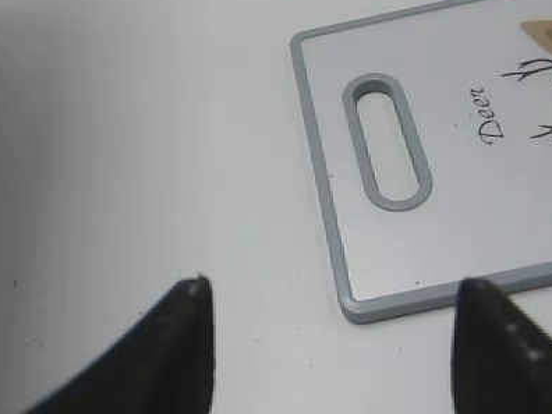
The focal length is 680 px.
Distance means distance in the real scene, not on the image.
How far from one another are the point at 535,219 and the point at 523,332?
0.285 meters

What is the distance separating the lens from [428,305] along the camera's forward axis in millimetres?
350

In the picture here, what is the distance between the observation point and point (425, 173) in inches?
15.36

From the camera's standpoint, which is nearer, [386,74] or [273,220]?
[273,220]

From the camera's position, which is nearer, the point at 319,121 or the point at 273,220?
the point at 273,220

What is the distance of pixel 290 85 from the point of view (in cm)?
45.6

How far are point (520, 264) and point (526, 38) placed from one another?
0.168m

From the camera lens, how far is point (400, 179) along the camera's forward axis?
1.293 ft

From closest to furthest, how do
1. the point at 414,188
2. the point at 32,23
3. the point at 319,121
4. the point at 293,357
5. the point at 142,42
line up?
the point at 293,357
the point at 414,188
the point at 319,121
the point at 142,42
the point at 32,23

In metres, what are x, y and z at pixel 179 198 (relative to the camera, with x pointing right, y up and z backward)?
(-0.058, 0.005, -0.420)

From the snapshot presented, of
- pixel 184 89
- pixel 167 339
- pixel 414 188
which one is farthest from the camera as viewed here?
pixel 184 89

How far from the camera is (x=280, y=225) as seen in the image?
396mm

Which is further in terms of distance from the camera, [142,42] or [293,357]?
[142,42]

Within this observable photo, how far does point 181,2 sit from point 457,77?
22.9cm

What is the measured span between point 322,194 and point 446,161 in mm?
75

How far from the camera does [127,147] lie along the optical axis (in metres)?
0.452

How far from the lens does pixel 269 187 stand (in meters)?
0.412

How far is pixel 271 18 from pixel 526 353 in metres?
0.439

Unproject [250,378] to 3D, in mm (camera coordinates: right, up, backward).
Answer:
(-12, -84, -350)

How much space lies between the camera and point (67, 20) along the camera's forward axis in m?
0.540

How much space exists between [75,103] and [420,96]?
238mm

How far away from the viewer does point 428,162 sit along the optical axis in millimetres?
394

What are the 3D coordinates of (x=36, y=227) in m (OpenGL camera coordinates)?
(-0.144, -0.012, -0.428)
